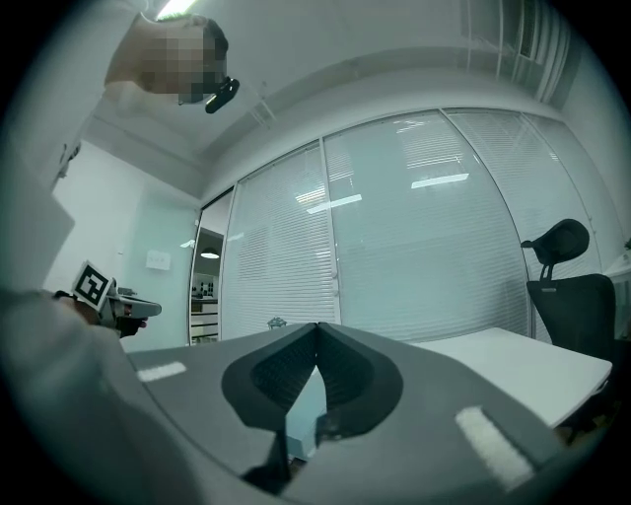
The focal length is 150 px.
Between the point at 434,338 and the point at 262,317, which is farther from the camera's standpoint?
the point at 262,317

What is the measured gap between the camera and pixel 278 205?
1.13m

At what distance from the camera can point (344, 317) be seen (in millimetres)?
741

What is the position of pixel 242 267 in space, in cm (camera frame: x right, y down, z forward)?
(-62.3, 14.8, 113.9)

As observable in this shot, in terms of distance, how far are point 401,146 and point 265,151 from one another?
1.32 metres

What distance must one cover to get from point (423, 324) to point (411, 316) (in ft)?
0.23

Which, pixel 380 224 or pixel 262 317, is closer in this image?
pixel 380 224

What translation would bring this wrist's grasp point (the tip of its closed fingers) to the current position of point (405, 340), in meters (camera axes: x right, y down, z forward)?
(0.427, 0.383, 0.481)

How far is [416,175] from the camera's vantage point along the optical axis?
0.73m

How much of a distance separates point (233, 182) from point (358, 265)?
1643 millimetres

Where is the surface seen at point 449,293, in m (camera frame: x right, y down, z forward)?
(0.618, 0.206, 0.553)

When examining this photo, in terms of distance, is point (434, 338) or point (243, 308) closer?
point (434, 338)

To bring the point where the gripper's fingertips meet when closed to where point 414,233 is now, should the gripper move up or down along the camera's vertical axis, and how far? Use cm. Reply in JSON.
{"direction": "up", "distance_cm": 13.8}

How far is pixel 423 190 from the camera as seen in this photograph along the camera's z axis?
70.0 cm

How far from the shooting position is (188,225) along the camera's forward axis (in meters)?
1.64

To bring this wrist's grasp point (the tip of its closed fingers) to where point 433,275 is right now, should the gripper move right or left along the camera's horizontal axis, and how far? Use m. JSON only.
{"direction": "right", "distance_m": 0.559}

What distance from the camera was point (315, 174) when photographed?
1059mm

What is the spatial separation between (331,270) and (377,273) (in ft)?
0.80

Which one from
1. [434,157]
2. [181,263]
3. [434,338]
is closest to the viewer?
[434,338]

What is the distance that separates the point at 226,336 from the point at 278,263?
0.81m

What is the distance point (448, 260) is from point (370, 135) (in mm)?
1008

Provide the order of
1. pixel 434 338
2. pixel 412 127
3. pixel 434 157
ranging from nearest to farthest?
pixel 434 338
pixel 434 157
pixel 412 127

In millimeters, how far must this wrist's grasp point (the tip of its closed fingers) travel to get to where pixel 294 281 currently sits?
832

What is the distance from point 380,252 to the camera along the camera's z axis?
739mm

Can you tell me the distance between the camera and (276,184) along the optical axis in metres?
1.21

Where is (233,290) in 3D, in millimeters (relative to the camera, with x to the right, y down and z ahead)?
(-707, 339, 1121)

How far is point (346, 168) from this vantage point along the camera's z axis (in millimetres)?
943
